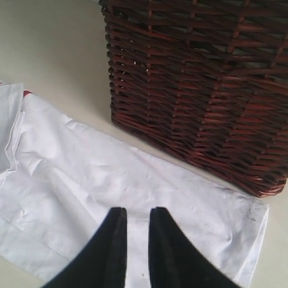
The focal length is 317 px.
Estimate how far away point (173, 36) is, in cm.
31.8
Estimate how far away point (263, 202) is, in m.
0.446
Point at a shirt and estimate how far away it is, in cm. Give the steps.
Position in the image: (60, 167)
Endpoints: (36, 276), (106, 135)
Size in pixels = √((106 − 36)² + (276 − 135)²) = 157 px
Actual size ≈ 22.1 cm
Distance from the camera = focal length × actual size / size in pixels = 317 × 22.1 / 157 = 44.6 cm
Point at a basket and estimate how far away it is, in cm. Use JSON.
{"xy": [228, 84], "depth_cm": 32.0}
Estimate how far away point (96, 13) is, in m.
0.699
